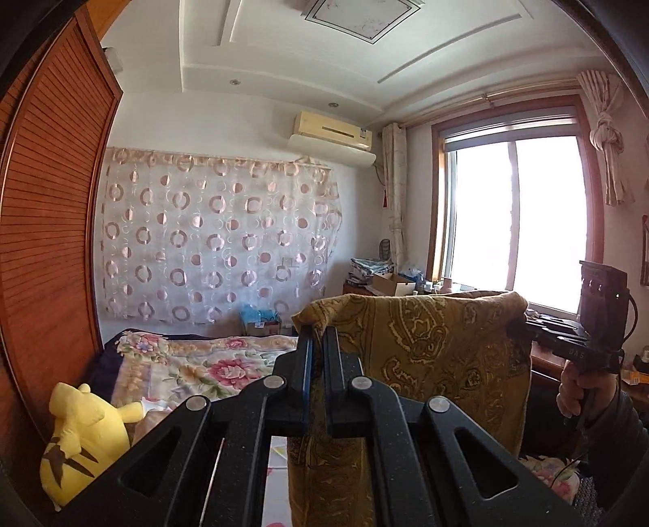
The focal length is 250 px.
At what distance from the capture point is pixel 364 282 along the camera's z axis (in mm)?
2280

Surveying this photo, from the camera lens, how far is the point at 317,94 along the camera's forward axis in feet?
6.171

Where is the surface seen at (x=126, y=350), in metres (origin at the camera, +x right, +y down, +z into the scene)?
(-0.969, 0.389, 0.955)

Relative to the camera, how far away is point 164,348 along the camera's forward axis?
113.8cm

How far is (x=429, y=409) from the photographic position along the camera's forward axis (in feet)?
0.197

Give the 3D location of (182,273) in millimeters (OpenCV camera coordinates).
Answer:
(-1109, -4, 1855)

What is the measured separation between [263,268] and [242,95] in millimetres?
1643

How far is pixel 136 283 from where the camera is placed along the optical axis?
1.693m

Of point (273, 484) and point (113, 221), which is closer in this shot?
point (273, 484)

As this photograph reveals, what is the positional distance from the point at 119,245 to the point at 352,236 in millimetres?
2174

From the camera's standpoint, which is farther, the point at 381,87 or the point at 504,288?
the point at 381,87

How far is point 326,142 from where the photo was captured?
6.423ft

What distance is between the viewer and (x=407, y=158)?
220.0cm

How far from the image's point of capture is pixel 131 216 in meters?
1.597

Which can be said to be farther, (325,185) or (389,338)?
(325,185)

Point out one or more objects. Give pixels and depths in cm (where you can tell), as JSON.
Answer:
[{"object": "bed", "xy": [195, 365], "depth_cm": 107.8}, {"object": "gold paisley cloth", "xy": [438, 357]}, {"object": "yellow plush toy", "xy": [81, 430]}]

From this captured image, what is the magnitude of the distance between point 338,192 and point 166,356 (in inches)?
78.07

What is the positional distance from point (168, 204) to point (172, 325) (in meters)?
1.008
